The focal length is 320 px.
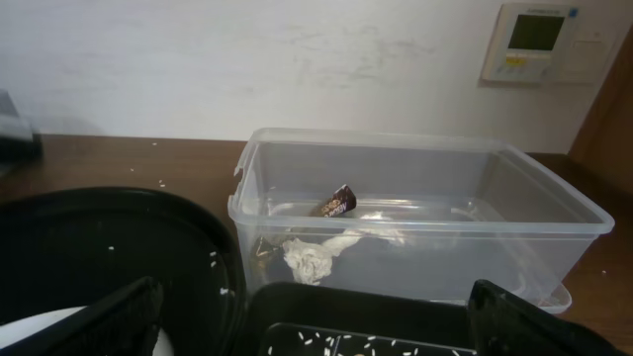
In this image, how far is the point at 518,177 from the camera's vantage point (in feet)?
1.22

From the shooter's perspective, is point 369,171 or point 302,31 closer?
point 369,171

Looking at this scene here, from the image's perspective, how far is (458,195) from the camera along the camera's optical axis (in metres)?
0.46

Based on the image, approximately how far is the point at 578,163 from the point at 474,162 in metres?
0.37

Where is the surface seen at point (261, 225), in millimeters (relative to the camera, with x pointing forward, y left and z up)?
(243, 39, -37)

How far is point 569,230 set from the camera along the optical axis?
0.823 feet

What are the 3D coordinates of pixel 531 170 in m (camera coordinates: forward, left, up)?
(0.348, -0.238, 0.007)

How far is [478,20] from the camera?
1.718 feet

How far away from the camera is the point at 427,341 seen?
0.27m

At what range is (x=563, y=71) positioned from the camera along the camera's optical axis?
0.57 metres

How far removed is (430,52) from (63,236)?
59.1 centimetres

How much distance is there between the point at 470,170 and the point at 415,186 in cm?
7.5

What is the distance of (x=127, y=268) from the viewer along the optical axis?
1.056 feet

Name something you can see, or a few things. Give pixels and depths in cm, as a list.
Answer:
- thermostat (539, 40): 53.5 cm
- tub (424, 198): 45.7 cm
- wrapper (335, 202): 39.5 cm

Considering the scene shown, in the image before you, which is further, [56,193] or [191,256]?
[56,193]

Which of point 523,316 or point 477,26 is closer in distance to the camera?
point 523,316

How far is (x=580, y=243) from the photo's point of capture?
0.873 feet

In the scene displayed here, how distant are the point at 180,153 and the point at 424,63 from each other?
459 mm
